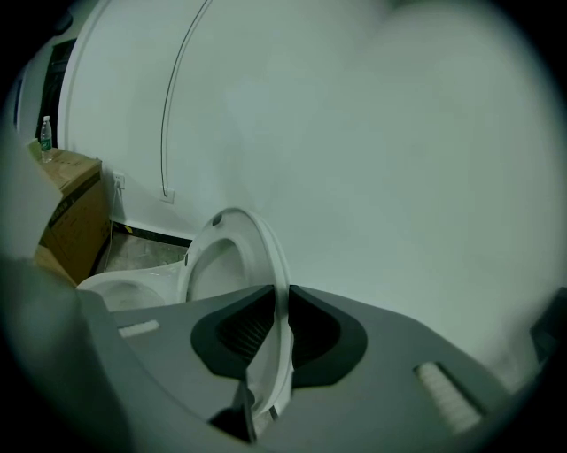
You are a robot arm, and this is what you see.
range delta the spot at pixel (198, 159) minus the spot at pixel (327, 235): 178 mm
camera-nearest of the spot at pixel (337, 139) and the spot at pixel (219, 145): the spot at pixel (337, 139)
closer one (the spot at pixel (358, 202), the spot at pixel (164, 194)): the spot at pixel (358, 202)
